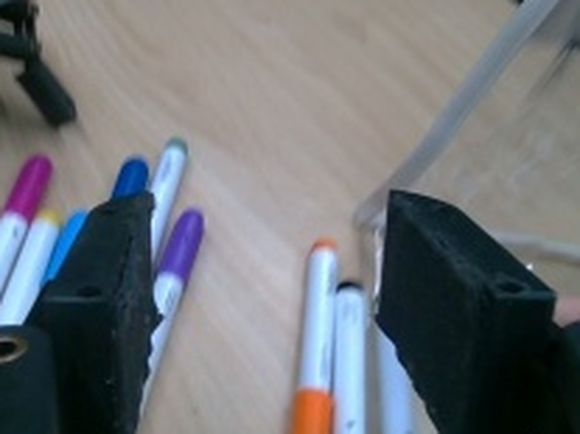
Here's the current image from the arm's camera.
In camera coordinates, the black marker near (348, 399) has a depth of 0.280 m.
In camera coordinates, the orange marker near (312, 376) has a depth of 0.282 m.
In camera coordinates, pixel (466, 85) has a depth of 0.259 m.
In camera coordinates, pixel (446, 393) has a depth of 0.085 m.
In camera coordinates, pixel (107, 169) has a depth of 0.344 m.
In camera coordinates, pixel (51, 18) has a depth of 0.416 m.
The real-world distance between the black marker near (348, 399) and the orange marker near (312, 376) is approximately 0.019 m.
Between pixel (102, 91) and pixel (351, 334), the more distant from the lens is pixel (102, 91).
